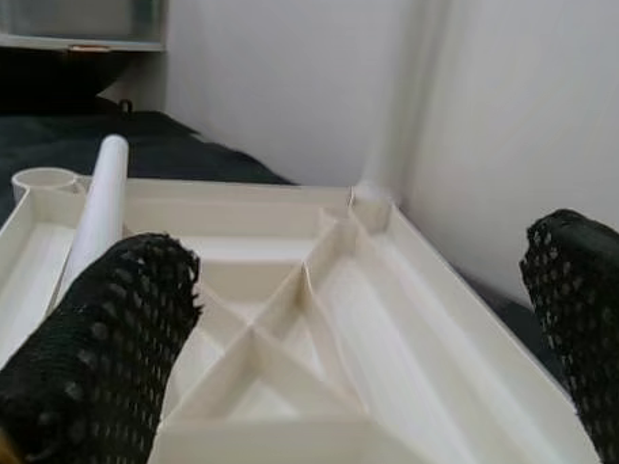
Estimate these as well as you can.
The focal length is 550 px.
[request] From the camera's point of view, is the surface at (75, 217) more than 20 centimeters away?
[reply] yes
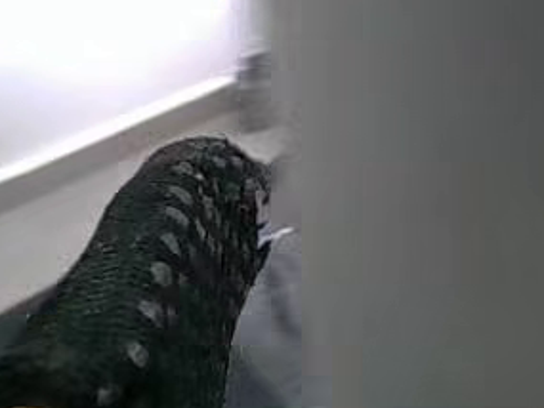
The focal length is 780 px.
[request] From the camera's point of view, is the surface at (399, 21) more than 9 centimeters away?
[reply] no
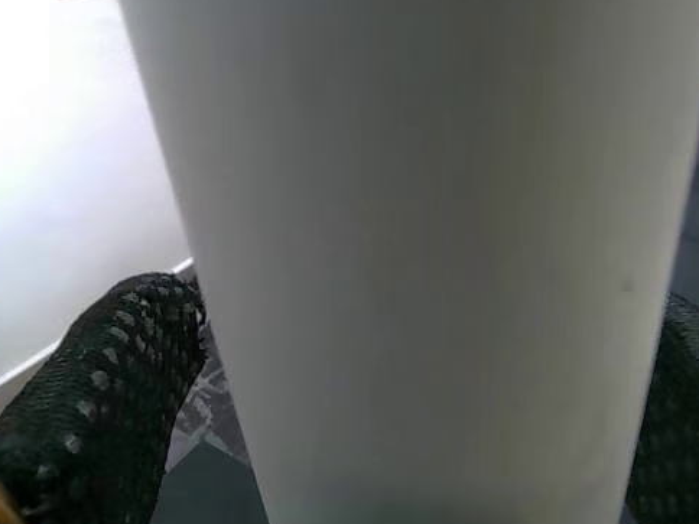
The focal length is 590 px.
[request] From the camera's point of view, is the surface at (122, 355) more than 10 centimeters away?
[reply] no
